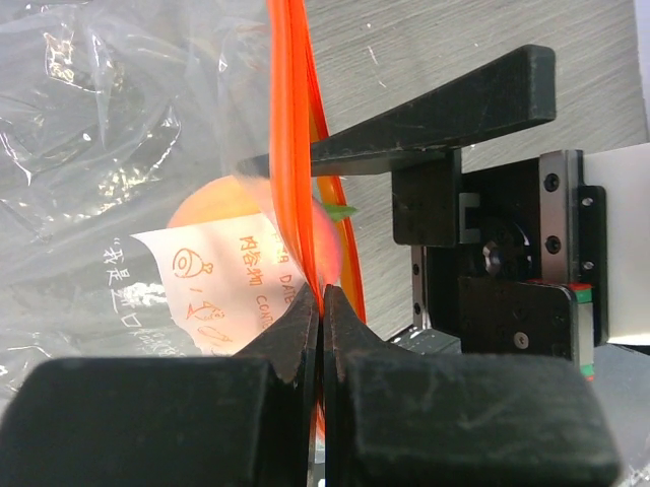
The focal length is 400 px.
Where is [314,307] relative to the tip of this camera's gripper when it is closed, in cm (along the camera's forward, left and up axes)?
(-3.3, 0.1, -0.1)

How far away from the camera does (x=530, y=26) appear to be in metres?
0.43

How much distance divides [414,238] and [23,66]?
0.914ft

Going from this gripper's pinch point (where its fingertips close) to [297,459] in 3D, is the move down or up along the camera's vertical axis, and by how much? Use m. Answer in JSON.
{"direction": "down", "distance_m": 0.019}

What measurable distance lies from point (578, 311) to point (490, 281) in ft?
0.11

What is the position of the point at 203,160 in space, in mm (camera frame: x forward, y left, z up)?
(318, 97, 68)

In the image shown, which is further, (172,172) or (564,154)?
(172,172)

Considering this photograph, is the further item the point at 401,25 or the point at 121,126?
the point at 401,25

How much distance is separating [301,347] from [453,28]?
1.326 ft

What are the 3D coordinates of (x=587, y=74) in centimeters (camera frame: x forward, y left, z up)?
(47.3, -31.5, 20.6)

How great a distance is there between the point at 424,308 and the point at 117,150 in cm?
24.9

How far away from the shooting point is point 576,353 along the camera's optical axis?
117mm

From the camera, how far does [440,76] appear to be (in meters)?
0.39

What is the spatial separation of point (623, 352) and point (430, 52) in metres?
0.54

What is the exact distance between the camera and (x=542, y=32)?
435 mm

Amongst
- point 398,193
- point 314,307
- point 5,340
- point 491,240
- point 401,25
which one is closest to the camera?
point 314,307

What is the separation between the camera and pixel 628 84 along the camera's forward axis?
506 millimetres

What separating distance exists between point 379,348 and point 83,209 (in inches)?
11.29

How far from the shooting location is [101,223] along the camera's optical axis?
29.8 centimetres

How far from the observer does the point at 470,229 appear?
0.17m

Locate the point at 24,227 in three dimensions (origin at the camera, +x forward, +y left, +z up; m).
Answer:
(0.281, 0.215, 0.013)

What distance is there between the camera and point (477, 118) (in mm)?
124

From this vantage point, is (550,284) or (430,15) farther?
(430,15)

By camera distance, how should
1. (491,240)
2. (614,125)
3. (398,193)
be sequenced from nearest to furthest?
(491,240) → (398,193) → (614,125)

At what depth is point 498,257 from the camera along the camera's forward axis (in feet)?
0.52

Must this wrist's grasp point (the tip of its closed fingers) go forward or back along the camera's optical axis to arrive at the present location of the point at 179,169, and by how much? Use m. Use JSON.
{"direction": "forward", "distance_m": 0.163}

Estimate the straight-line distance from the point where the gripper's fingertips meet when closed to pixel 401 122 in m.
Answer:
0.07
